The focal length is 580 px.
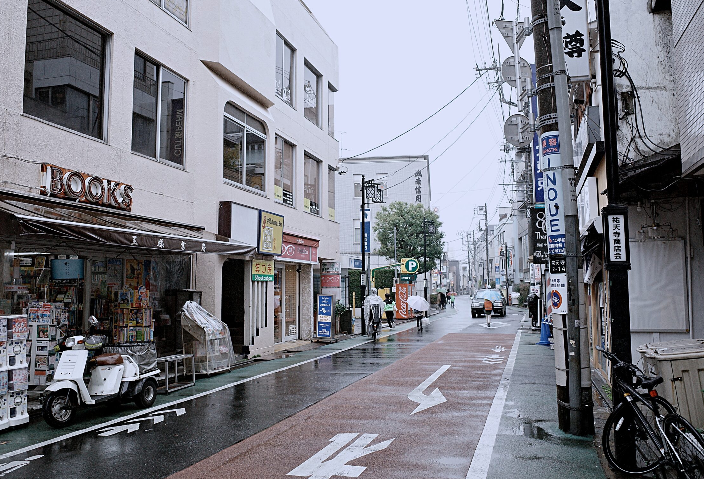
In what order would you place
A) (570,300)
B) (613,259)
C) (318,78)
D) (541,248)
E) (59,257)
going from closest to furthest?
1. (613,259)
2. (570,300)
3. (59,257)
4. (541,248)
5. (318,78)

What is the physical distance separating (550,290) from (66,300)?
904cm

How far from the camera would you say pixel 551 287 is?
8603 millimetres

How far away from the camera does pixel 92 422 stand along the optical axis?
9.22m

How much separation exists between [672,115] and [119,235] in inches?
409

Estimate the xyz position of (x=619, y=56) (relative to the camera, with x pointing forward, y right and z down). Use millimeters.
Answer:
(11005, 5125, -3496)

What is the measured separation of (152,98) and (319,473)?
431 inches

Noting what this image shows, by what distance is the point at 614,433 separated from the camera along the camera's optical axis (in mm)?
6411

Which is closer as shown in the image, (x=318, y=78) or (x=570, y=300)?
(x=570, y=300)

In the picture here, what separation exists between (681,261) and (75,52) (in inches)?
483

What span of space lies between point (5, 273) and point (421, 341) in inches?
626

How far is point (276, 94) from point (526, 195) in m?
17.2

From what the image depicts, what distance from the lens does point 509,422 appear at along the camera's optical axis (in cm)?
898

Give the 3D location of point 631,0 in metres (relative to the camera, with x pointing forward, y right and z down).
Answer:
(11.27, 5.49, -4.70)

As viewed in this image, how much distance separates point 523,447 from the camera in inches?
295

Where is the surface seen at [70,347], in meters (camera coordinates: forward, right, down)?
(9.84, -4.69, 1.81)

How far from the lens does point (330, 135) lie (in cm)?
2666

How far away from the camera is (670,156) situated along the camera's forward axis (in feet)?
31.3

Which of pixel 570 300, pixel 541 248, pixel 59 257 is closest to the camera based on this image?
pixel 570 300

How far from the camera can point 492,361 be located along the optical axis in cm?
1645

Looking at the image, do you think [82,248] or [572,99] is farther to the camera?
[572,99]

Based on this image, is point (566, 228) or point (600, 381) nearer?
point (566, 228)

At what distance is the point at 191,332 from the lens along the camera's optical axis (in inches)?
525
